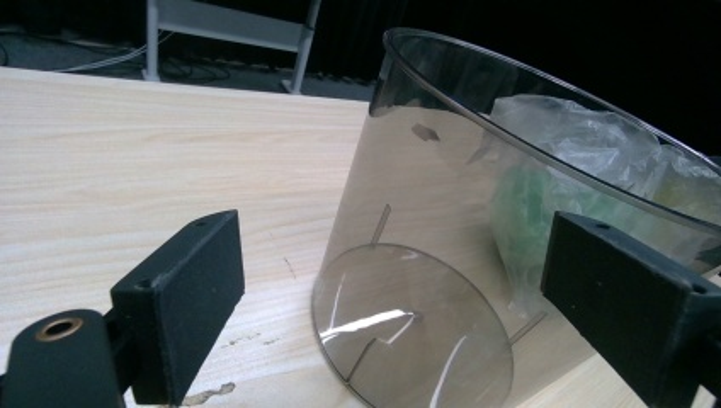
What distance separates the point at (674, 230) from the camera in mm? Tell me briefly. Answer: Roughly 96 millimeters from the viewpoint.
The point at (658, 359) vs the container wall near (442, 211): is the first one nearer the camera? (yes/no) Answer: Yes
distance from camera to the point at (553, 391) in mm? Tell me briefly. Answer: Estimated at 238 millimeters.
